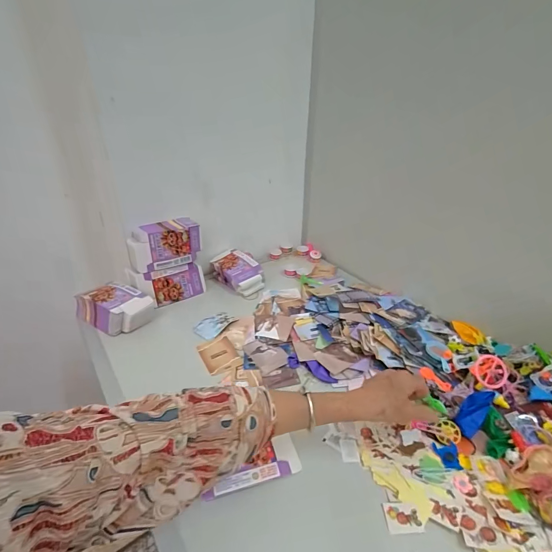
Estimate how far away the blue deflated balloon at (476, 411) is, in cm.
48.7
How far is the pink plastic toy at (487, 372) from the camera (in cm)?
53.0
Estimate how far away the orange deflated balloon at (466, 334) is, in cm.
65.6
